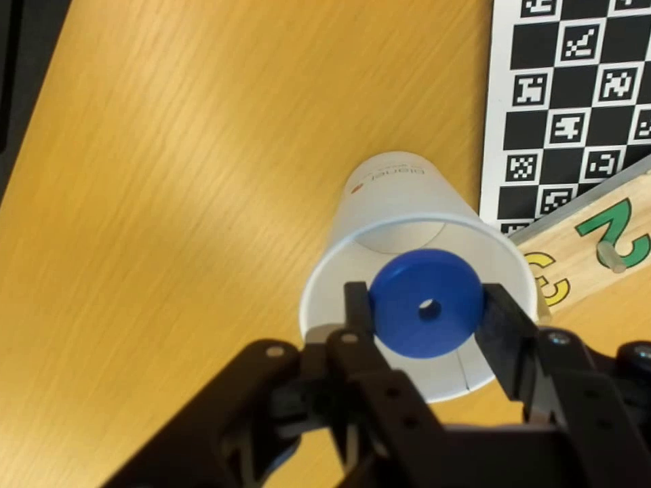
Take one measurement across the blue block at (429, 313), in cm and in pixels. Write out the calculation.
Actual size ≈ 3.7 cm
Endpoints: (417, 250), (438, 355)
Apparent size = √((438 - 417)² + (355 - 250)²) = 107 px
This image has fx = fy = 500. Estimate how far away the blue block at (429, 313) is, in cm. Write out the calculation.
Distance = focal length · actual size / apparent size = 500 · 3.7 / 107 = 17.3 cm
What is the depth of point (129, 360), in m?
0.355
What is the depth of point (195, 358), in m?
0.351
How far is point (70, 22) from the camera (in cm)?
24.3
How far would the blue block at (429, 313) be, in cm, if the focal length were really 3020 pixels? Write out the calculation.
Distance = focal length · actual size / apparent size = 3020 · 3.7 / 107 = 104.4 cm
